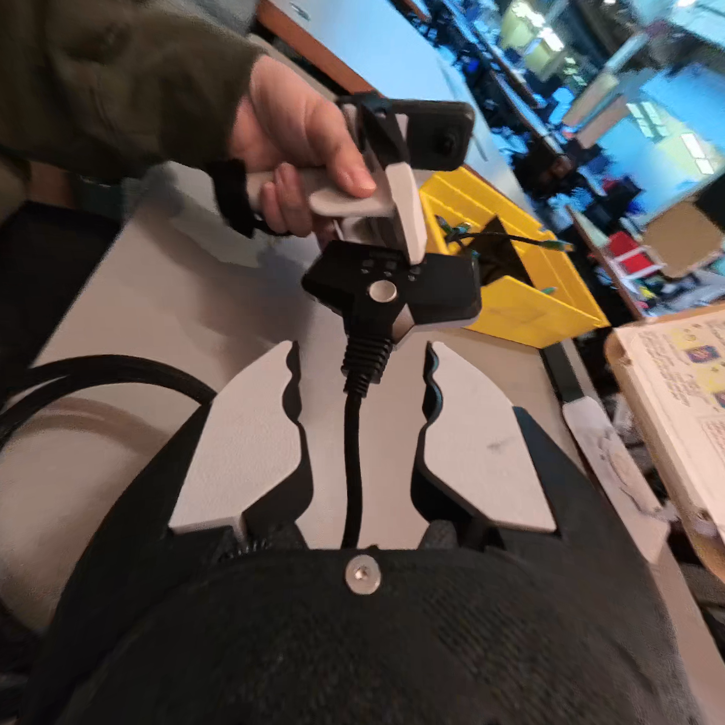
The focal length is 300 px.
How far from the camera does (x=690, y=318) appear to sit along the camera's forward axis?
0.414 metres

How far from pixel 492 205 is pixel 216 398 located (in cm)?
53.2

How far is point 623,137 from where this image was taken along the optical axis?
4.856 m

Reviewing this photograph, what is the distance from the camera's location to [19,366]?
16.5cm

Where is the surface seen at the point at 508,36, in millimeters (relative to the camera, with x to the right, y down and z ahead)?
(2027, -4545, 4235)

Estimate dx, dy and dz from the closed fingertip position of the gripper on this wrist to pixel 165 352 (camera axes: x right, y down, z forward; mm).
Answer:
(-128, 2, 53)

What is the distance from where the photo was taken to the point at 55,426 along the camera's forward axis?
0.501ft

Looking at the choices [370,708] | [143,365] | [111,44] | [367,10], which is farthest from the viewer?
[367,10]

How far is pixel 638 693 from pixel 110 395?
0.730 ft

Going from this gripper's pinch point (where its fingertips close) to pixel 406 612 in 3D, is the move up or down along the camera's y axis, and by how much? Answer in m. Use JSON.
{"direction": "down", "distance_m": 0.046}

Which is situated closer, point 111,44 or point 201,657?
point 201,657

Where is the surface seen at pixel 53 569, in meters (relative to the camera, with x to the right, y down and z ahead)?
(-0.133, 0.089, 0.131)

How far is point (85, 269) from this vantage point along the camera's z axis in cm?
21.2

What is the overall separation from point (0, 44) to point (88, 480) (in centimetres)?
24.4

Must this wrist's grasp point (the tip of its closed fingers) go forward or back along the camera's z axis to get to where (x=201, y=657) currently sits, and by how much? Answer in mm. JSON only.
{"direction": "back", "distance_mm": 103}

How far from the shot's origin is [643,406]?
377mm

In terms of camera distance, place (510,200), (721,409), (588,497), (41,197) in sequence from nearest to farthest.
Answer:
(588,497), (41,197), (721,409), (510,200)

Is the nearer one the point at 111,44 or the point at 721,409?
the point at 111,44

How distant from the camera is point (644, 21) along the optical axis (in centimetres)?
427.4

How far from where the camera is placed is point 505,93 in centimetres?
279.7

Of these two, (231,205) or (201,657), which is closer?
(201,657)

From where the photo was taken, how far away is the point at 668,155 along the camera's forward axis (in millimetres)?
4626

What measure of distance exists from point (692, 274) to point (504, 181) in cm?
155.6

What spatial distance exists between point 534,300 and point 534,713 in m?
0.398

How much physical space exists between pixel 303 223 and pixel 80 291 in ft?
0.504

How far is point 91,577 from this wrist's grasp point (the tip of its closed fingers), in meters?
0.113

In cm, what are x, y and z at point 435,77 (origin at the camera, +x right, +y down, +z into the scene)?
(24.8, -96.3, 102.7)
